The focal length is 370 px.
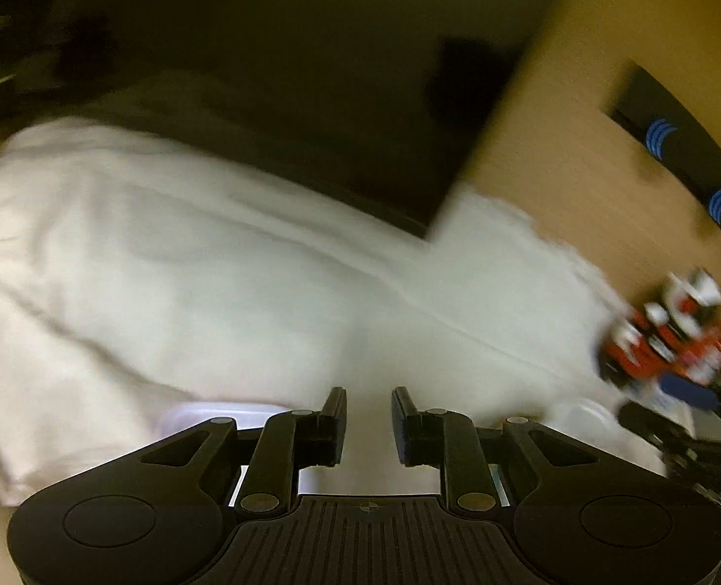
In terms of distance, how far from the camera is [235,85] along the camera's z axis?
0.322m

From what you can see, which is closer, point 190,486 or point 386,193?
point 190,486

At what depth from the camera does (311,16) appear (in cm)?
26.5

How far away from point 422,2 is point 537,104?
20.9cm

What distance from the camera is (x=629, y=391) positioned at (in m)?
0.487

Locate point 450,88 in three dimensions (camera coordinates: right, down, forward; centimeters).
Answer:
(8.0, -18.5, 28.8)

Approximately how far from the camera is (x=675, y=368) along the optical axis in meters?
0.390

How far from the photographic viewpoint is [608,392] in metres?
0.471

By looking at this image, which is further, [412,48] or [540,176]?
[540,176]

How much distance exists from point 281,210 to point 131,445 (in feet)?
0.948

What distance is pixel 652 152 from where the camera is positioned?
32.3 centimetres

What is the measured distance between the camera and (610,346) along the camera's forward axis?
0.490 meters

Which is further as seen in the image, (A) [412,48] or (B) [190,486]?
(A) [412,48]

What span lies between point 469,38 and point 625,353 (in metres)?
0.475

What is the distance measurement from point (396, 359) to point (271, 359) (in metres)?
0.137

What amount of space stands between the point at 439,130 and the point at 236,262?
0.779 feet

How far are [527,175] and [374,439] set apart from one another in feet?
1.245

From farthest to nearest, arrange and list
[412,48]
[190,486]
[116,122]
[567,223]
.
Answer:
[567,223] > [116,122] > [412,48] > [190,486]

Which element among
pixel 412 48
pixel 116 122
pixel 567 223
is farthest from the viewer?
pixel 567 223

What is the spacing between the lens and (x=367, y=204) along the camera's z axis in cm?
39.2

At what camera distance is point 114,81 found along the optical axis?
1.074ft

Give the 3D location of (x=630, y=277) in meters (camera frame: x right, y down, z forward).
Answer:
(0.431, -0.028, 0.474)

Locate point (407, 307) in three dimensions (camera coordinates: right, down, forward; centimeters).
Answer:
(5.5, 1.7, 43.0)
